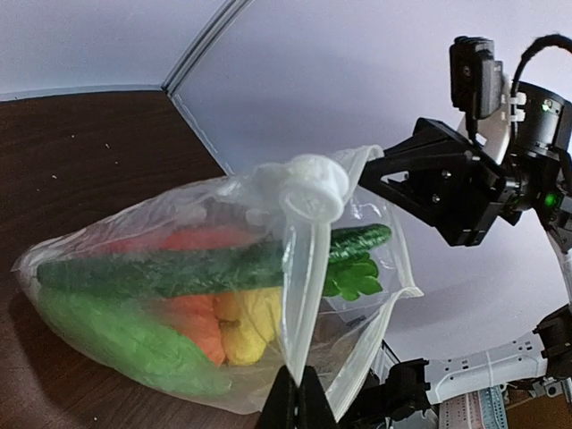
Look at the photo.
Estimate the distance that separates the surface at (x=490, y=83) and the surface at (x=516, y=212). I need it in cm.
15.0 cm.
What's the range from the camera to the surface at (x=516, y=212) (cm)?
24.0 cm.
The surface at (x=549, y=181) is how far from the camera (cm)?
21.4 cm.
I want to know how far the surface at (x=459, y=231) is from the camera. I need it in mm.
200 mm.
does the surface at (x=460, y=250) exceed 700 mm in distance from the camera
No.
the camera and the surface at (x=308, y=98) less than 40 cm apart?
No.
